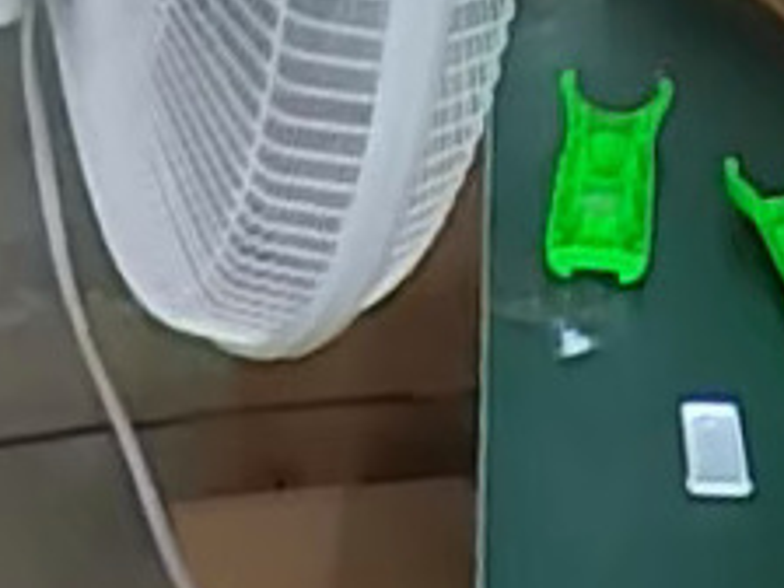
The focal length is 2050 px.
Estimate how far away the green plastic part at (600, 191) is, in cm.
92.0
